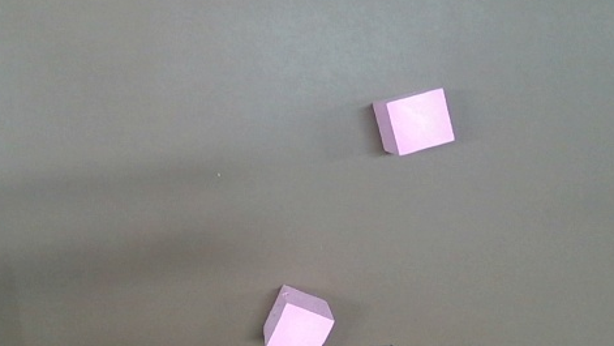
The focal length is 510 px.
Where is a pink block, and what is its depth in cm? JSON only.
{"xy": [299, 324], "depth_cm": 56.9}
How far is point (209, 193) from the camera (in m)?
0.607
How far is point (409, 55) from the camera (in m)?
0.589
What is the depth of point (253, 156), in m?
0.602
